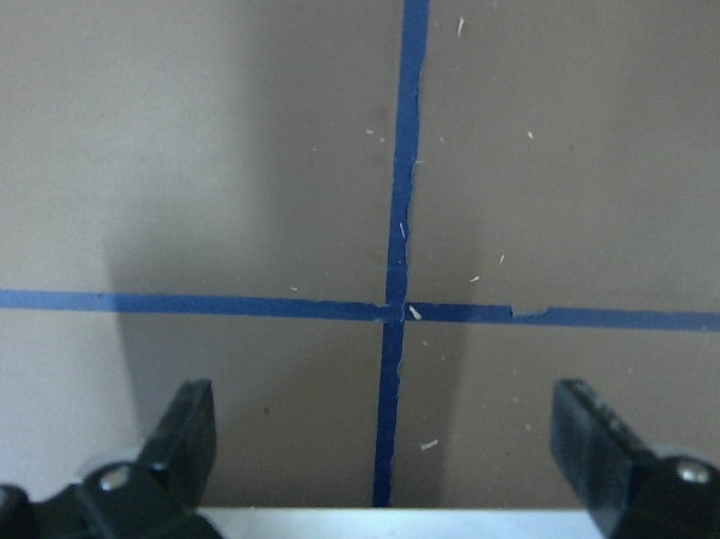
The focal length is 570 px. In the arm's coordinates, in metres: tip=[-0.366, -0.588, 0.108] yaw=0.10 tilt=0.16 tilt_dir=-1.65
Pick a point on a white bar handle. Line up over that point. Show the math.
White bar handle: pixel (381, 522)
Going straight down, the gripper lands at: (378, 249)
Error right in the picture ≈ 0.000 m
Error up in the picture ≈ -0.106 m
Picture right, in the arm's axes = (cos(yaw), sin(yaw)) = (cos(0.10), sin(0.10)) = (0.995, 0.100)
Picture up, in the arm's axes = (-sin(yaw), cos(yaw)) = (-0.100, 0.995)
Move = error right × picture right + error up × picture up = 0.000 × (0.995, 0.100) + (-0.106) × (-0.100, 0.995) = (0.011, -0.105) m
Goal = tip + move = (-0.366, -0.588) + (0.011, -0.105) = (-0.355, -0.693) m
Length of the move = √(0.011² + (-0.105)²) = 0.106 m
Lined up before moving (within 0.02 m)? 0.106 ≥ 0.02, so no
